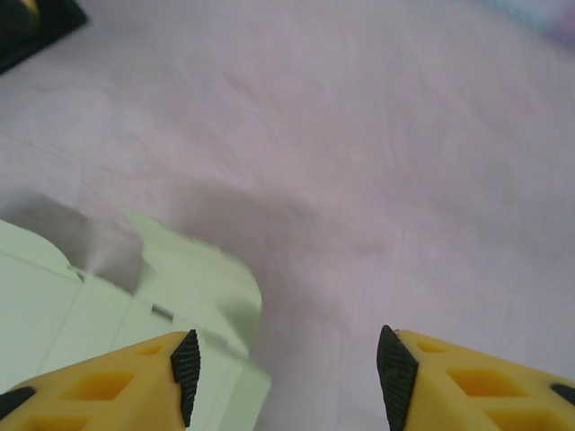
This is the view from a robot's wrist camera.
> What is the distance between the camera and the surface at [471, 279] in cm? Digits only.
28.0
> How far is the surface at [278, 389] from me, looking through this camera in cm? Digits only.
25.7
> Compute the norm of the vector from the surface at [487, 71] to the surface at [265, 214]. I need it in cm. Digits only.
23.9
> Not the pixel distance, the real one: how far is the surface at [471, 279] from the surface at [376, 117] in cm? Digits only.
15.4
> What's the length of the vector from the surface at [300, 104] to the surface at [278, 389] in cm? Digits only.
22.6
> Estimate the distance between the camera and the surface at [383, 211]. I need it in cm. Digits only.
28.6
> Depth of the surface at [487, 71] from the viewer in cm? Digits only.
31.5
